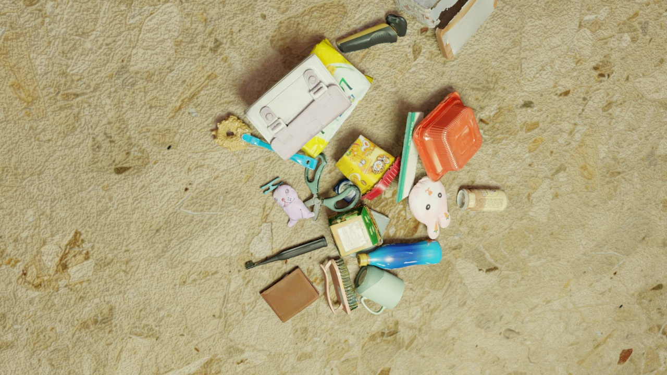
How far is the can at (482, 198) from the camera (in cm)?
124.0
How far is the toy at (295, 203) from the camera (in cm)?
116.9
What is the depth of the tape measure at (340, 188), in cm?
119.2
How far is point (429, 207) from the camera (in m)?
1.19
